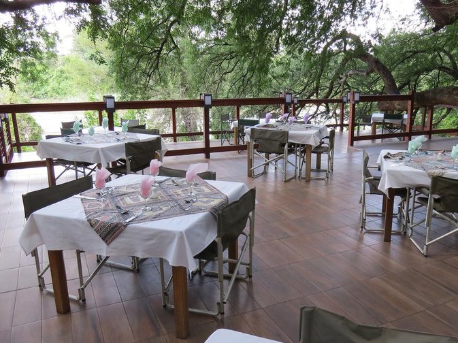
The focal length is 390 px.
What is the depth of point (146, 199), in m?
2.377
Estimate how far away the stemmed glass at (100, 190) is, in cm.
249.1
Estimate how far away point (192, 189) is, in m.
2.633
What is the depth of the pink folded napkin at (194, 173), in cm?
254.1
